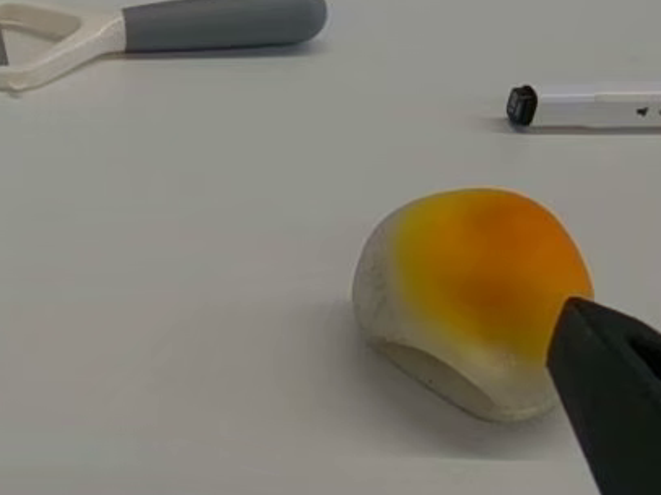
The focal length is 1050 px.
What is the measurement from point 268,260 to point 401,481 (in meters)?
0.093

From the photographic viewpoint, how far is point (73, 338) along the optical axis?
278mm

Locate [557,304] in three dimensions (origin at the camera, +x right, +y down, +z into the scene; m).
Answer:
(0.050, 0.014, 0.259)

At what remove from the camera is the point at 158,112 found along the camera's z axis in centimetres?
39.2

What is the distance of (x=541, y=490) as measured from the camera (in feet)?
0.849

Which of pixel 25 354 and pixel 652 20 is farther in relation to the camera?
pixel 652 20

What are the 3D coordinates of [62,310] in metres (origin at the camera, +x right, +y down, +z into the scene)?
(-0.075, 0.017, 0.286)

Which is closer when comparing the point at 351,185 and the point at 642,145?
the point at 351,185

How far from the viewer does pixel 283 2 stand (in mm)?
440

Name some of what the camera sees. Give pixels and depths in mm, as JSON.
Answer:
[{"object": "peeler", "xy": [153, 30], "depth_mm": 426}]

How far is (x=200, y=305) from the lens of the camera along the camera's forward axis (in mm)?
298

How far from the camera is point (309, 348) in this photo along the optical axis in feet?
0.951

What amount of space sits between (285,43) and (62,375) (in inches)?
8.85

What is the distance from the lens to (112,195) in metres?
0.340

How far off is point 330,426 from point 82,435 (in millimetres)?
62

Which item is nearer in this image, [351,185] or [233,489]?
[233,489]

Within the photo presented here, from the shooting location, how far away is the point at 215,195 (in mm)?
349

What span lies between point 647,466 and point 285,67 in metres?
0.346
